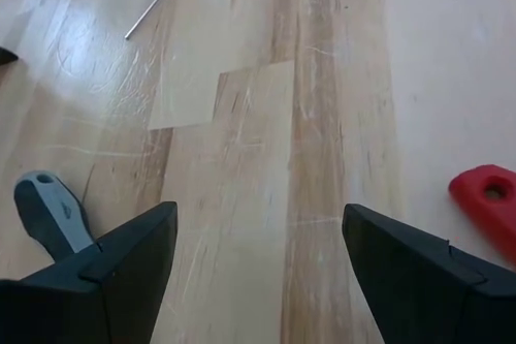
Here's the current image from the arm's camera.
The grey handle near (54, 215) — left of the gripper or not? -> yes
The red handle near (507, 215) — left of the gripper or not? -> no
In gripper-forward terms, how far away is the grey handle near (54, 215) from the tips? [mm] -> roughly 55 millimetres
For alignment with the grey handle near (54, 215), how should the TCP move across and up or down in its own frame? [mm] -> 101 millimetres to the left; 28 millimetres down
